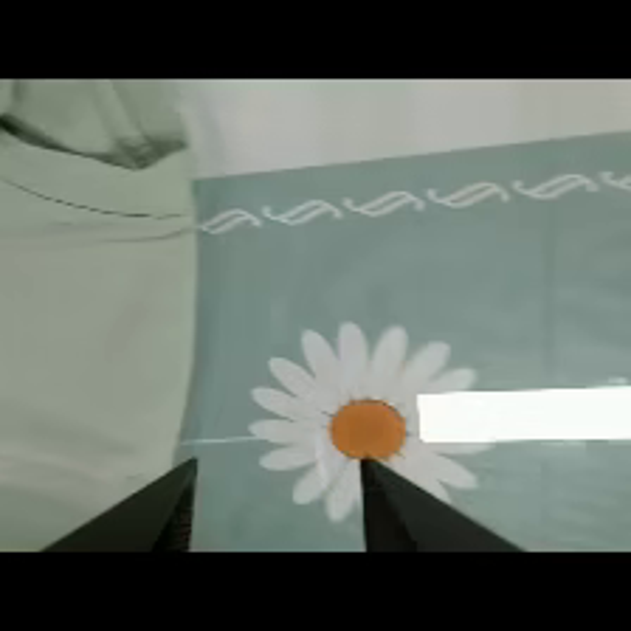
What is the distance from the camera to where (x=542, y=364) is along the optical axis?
324 mm

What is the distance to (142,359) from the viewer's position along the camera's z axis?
1.096 ft

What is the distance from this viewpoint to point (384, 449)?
0.35 metres

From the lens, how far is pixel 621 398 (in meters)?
0.33

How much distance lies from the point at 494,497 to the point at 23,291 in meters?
0.27

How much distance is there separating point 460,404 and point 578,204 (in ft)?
0.36

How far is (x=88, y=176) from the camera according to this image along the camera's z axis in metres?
0.29

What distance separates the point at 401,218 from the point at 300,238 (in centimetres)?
4.7

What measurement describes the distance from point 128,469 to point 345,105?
227mm

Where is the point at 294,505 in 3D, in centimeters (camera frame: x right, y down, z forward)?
(1.2, 8.9, 37.3)

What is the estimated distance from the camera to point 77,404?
350 mm

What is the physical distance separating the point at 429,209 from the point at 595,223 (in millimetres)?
75

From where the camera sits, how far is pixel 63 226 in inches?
11.84

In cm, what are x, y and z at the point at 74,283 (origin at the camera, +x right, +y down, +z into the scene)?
(-9.7, -3.4, 31.5)

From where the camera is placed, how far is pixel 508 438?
1.125 ft

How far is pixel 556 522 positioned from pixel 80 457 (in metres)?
0.27

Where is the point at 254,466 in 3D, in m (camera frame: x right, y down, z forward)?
(-0.010, 0.064, 0.362)

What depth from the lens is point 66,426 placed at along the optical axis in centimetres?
35.7
